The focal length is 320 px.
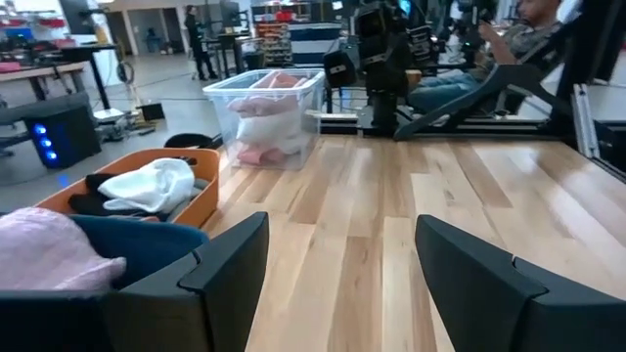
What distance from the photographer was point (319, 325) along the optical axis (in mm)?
283

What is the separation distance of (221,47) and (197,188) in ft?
16.15

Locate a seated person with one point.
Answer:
[509, 39]

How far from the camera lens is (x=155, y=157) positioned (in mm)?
481

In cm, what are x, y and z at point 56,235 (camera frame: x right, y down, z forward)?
(-15.0, 3.3, 18.1)

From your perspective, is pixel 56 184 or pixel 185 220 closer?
pixel 185 220

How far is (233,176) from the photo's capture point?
0.57m

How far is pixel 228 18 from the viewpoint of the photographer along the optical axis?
4.57 meters

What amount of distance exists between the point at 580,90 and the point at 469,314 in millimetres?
760

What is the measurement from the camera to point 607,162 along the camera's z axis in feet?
1.81

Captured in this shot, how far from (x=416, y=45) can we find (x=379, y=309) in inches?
17.16

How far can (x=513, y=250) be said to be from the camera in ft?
1.16

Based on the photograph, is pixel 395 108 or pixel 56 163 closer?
pixel 395 108

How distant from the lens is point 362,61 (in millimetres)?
555

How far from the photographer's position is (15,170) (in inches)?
115.54

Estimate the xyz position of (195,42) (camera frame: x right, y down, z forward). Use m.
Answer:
(-1.841, -2.084, 4.820)

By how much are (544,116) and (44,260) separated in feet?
2.88

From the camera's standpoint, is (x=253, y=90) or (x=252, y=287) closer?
(x=252, y=287)
